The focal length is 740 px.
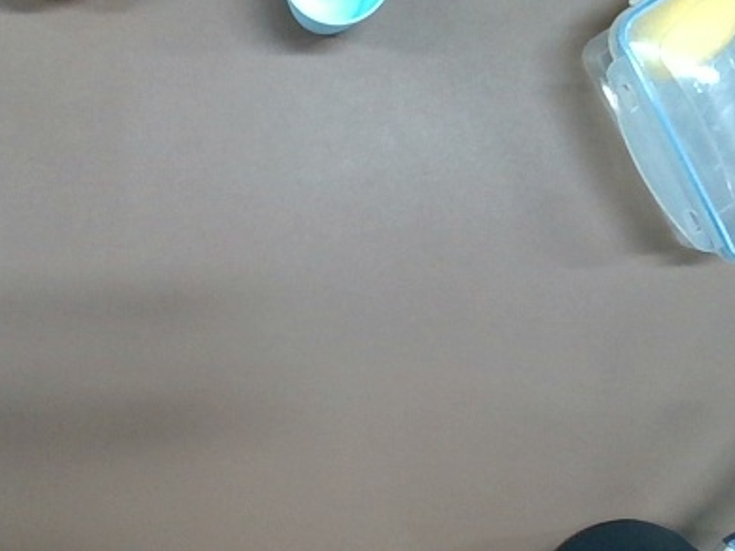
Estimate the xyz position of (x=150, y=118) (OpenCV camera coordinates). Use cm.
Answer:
(-16.6, -11.9, 55.5)

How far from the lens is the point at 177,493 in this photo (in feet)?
1.937

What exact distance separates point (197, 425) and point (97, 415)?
83mm

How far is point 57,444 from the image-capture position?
0.572 metres

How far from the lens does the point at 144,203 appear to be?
56.1 cm

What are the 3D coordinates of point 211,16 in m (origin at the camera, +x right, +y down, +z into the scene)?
(-0.118, -0.193, 0.553)

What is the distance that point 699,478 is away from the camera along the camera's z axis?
0.654m

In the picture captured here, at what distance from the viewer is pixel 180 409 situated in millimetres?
583

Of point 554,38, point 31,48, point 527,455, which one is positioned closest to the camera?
point 31,48

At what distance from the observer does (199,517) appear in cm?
59.6

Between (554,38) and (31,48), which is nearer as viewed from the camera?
(31,48)

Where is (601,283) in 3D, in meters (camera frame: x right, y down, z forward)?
(0.188, 0.008, 0.620)

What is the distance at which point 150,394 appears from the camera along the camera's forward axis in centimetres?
57.8

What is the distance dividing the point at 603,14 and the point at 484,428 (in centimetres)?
33.8

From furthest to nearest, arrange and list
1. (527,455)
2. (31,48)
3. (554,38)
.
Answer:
(527,455)
(554,38)
(31,48)

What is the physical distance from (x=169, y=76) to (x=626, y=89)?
33.1 cm

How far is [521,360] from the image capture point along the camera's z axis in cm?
61.9

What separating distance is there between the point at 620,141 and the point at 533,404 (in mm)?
222

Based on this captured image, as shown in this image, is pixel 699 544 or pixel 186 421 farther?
pixel 699 544

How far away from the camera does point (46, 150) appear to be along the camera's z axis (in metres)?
0.546

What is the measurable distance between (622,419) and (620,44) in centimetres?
30.2

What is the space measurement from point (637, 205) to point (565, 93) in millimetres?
107

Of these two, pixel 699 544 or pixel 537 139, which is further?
pixel 699 544
